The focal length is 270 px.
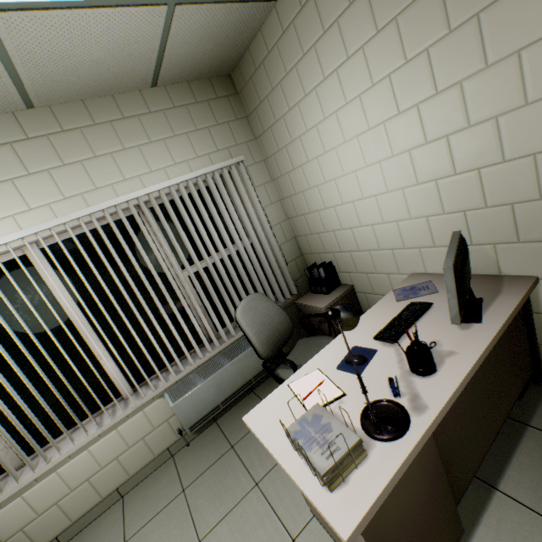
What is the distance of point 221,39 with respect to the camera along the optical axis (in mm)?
2307

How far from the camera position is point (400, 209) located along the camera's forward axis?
217 centimetres

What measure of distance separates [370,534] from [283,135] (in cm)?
299

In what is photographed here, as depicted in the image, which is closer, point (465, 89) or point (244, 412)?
point (465, 89)

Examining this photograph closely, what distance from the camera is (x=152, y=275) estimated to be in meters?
2.79

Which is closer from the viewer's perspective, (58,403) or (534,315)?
(534,315)

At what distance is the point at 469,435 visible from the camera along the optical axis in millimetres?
1463

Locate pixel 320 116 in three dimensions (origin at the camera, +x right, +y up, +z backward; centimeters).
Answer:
(43, 134, -234)

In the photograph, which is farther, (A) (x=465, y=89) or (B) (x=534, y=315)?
(B) (x=534, y=315)

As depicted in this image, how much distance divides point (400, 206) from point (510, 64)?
0.97m

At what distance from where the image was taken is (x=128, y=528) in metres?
2.20

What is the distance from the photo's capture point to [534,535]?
4.28 feet

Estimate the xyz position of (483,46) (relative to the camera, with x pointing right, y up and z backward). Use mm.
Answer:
(1086, 1146, -1382)

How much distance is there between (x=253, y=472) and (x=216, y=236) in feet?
6.96

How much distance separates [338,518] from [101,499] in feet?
8.62

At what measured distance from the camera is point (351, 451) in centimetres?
105

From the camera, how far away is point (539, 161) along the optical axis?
4.66 feet

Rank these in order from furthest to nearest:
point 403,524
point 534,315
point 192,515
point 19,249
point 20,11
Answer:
1. point 19,249
2. point 192,515
3. point 534,315
4. point 20,11
5. point 403,524

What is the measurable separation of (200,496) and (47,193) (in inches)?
109

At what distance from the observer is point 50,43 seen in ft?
5.40

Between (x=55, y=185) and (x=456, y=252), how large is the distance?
9.68 feet

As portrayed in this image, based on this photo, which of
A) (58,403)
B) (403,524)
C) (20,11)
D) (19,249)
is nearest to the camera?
(403,524)

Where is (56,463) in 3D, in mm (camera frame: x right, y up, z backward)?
(-1744, -1565, -2201)
